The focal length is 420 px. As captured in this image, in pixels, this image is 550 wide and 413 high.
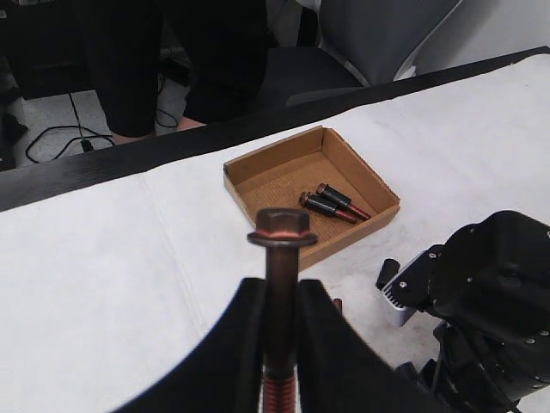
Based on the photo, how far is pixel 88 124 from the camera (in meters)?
1.629

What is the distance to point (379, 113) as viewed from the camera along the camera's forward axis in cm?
65.6

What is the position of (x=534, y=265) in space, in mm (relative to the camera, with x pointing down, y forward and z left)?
(38, 212, -128)

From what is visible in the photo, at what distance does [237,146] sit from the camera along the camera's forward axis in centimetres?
58.4

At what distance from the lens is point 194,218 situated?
0.503m

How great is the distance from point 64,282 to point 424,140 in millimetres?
502

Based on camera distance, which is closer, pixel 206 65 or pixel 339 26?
pixel 206 65

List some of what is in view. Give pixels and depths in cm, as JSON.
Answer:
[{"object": "copper bolt", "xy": [283, 231], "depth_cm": 11.1}, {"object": "cardboard box", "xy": [259, 176], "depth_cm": 55.1}]

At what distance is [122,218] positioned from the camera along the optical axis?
0.496 metres

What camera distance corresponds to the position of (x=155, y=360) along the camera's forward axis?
0.399m

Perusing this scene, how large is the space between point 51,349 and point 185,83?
1562 millimetres

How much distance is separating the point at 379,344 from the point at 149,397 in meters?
0.403

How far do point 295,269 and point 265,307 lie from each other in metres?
0.014

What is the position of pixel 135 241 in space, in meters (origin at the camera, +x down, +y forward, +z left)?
(0.060, 0.477, 0.157)

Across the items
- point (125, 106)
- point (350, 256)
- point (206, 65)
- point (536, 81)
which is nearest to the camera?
point (350, 256)

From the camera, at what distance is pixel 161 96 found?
1777mm

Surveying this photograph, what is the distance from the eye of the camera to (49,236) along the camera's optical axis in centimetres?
47.2

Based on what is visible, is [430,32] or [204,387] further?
[430,32]
